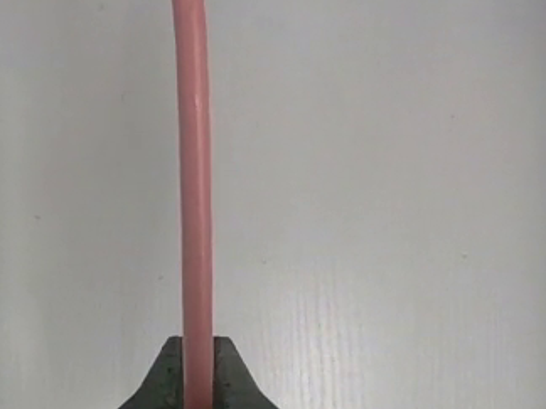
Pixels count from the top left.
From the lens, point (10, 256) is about 31.5 centimeters away.
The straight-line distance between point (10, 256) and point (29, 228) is 1.7 centimeters.
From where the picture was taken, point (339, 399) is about 35.1 centimeters away.
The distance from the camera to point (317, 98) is 36.3 centimeters.
